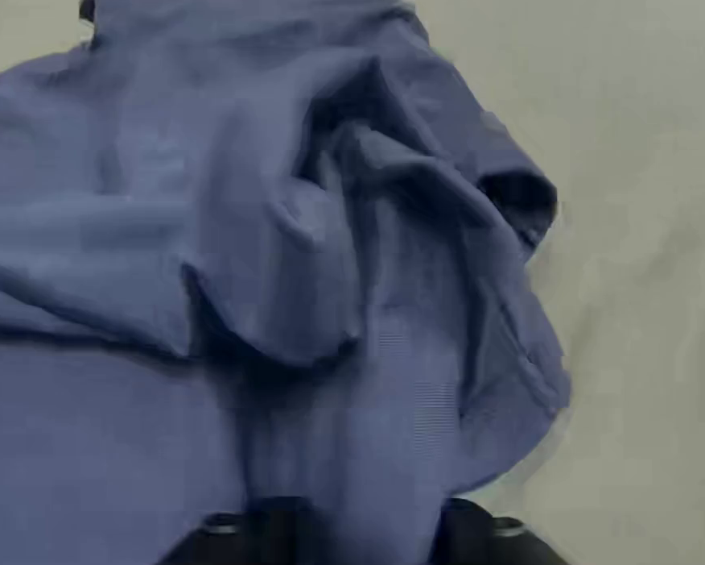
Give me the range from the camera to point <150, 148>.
~22.8 centimeters
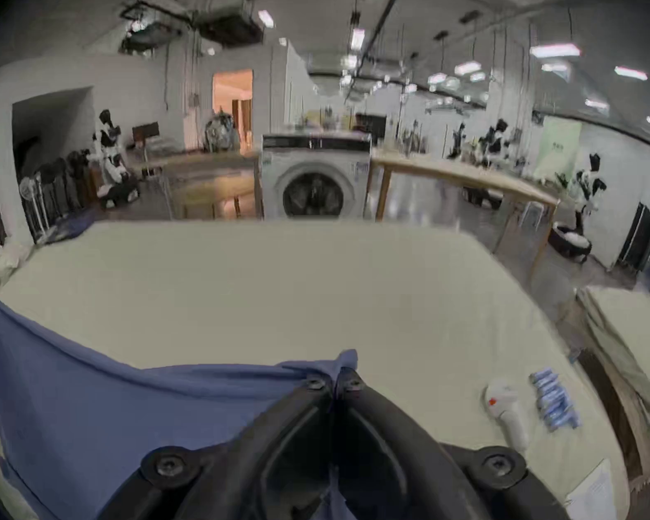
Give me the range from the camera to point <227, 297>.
~47.9 centimeters
